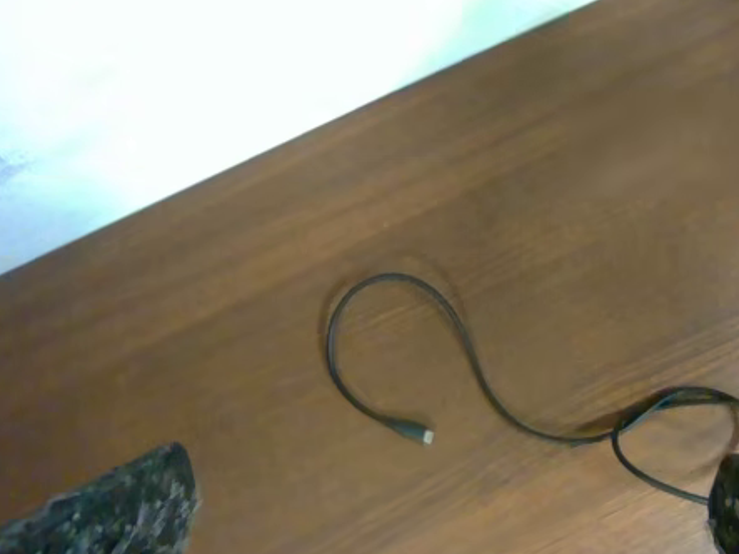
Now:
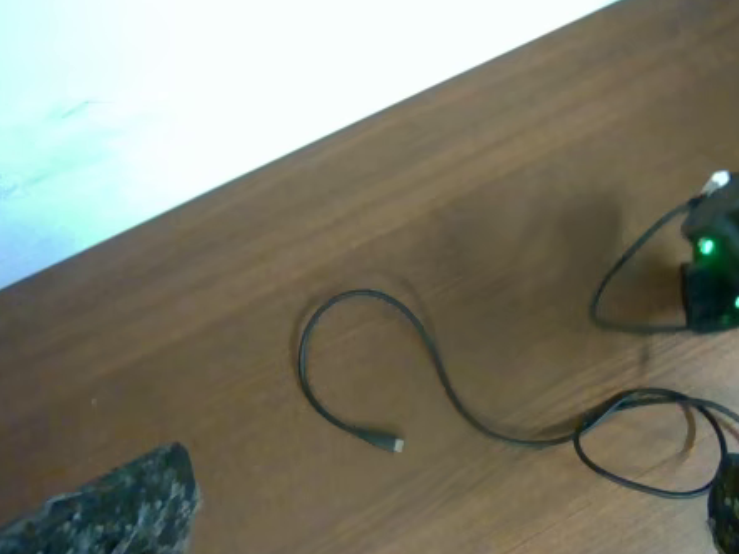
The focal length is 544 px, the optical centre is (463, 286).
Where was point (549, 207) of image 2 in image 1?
[593, 190]
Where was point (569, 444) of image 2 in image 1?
[606, 443]
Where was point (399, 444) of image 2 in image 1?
[429, 435]
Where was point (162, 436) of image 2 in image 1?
[189, 416]
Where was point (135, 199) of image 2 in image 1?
[162, 172]
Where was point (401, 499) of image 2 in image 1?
[429, 492]
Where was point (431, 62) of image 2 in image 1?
[471, 31]
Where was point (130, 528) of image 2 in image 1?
on the gripper
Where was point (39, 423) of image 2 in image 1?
[68, 397]
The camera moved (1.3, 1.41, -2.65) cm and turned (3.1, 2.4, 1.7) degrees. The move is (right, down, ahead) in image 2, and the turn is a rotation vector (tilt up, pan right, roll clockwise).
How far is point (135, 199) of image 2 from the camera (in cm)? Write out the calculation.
Same point in image 1: (162, 172)
Lens distortion: small
With the camera's turn undone = (162, 172) rotated by (-3.1, -2.4, -1.7) degrees = (132, 209)
Parallax in y = 209 - 199 = 10 px
Pixels from centre = 209 - 286 = -77 px
Depth = (focal length × move down - pixels from centre × move ahead) / parallax = (544 × 1.41 - (-77) × (-2.65)) / 10 = (767.04 - 204.05) / 10 = 562.99 / 10 = 56.3 cm
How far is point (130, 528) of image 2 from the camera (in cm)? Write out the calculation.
Same point in image 1: it moves with the camera, so can't triangulate
Depth by eye ≈ 7.6 cm
